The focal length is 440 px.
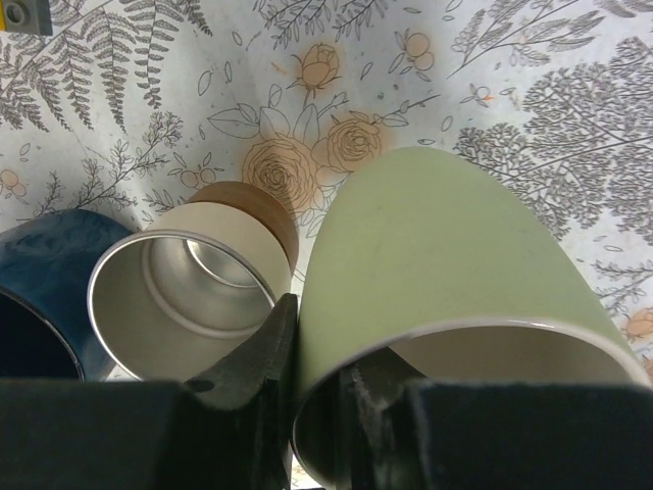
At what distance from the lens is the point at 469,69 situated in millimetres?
199

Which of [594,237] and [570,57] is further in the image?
[594,237]

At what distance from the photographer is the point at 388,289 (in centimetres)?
9.0

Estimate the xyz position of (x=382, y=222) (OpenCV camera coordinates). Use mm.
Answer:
(14, -6, 111)

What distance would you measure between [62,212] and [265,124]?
0.387ft

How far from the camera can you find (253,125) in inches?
8.55

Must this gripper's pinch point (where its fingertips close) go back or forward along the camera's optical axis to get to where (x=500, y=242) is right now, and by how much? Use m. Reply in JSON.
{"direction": "back", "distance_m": 0.052}

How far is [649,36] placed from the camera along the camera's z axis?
0.19 meters

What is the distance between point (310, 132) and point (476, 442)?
19.8 centimetres

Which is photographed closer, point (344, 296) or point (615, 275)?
point (344, 296)

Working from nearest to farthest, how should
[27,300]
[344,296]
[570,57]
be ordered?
[344,296] → [27,300] → [570,57]

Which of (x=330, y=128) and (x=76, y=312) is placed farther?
(x=330, y=128)

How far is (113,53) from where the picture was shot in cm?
20.9

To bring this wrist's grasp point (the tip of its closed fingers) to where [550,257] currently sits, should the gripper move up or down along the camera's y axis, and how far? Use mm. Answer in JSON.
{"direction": "up", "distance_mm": 17}

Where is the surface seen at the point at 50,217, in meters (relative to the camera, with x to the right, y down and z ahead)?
(-0.141, -0.014, 0.220)

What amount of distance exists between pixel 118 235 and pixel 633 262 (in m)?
0.27

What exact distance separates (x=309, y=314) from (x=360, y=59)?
139mm

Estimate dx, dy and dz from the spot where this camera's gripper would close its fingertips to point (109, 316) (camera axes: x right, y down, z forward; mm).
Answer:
(-87, 10, 33)

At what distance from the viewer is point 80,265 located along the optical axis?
0.20m

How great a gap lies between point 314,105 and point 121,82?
0.10 m

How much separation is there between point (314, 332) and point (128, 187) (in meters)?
0.18

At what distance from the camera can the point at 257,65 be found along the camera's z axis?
0.20m

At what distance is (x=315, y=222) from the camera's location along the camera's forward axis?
236mm

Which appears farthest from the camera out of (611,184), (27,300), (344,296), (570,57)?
(611,184)

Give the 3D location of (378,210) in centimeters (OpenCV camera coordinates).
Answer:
(1.3, -0.9, 11.6)

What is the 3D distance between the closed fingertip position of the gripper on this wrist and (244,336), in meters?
0.08

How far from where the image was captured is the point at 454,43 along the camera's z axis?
0.20 m
